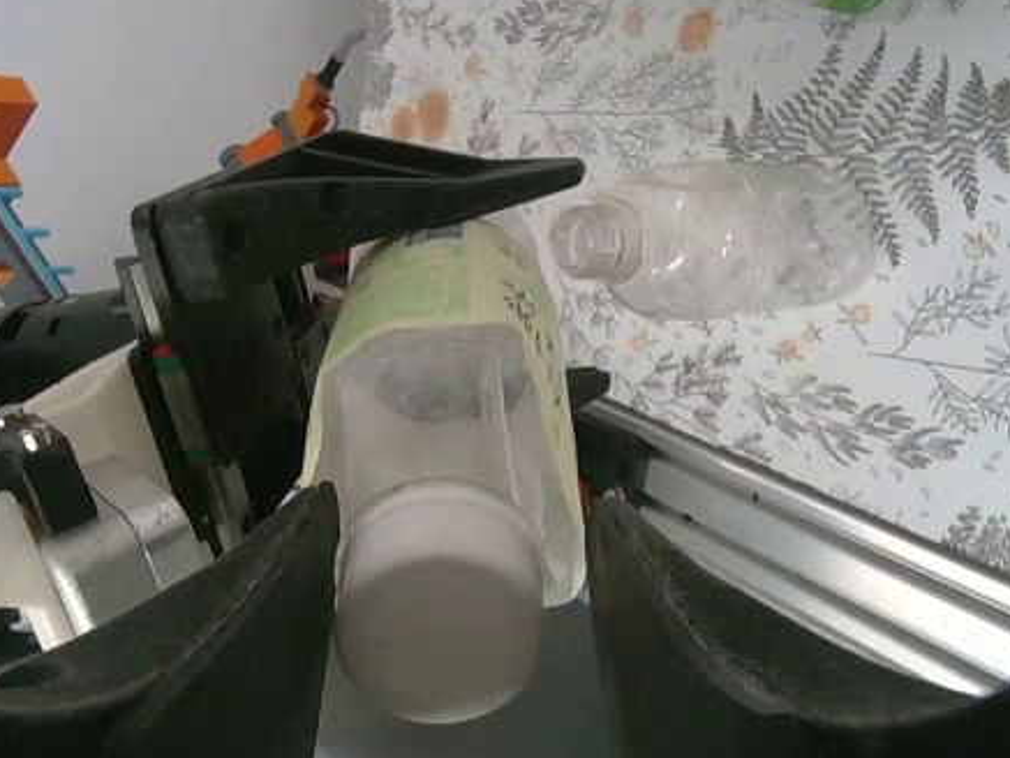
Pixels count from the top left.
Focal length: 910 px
Q: width check, the white cap located at <444, 569> vs 2 inches: is it wider
A: no
Q: Calculate the distance from the fern-printed table cover located at <1004, 396> to the white cap located at <444, 569>. (in inches) Digits only.
A: 13.1
Q: Estimate the camera's range to the fern-printed table cover. (in inches) Digits only.
A: 14.6
Q: How much distance separates the camera from the white cap located at <444, 569> (inches)? Digits only.
A: 4.9
